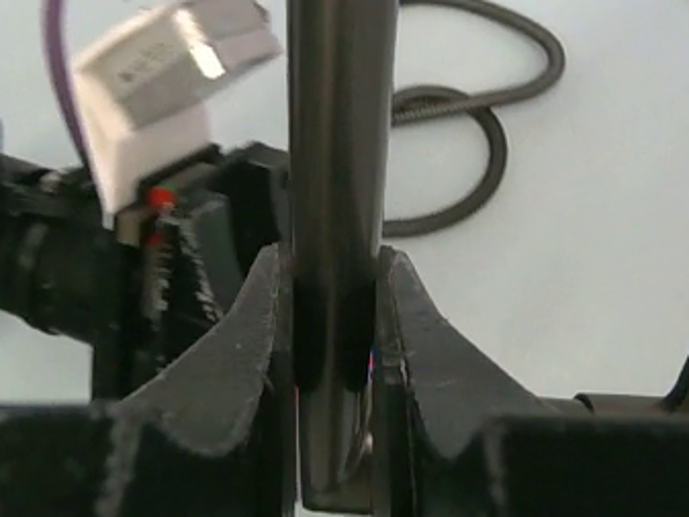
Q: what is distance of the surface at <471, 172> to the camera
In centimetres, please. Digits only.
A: 59.3
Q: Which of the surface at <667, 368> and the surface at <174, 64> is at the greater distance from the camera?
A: surface at <667, 368>
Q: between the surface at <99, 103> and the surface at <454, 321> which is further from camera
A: surface at <454, 321>
